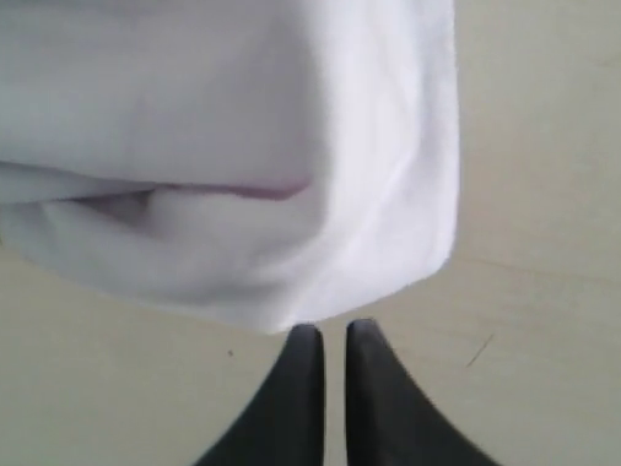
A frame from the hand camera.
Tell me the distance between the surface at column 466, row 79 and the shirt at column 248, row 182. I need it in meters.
0.074 m or so.

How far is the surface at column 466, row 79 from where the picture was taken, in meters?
0.181 m.

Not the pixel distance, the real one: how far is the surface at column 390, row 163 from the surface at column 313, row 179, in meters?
Estimated: 0.024 m.

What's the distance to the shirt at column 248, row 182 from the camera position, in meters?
About 0.185 m.

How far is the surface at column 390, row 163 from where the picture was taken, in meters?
0.182 m from the camera.

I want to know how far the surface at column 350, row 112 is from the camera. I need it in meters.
Around 0.173 m.

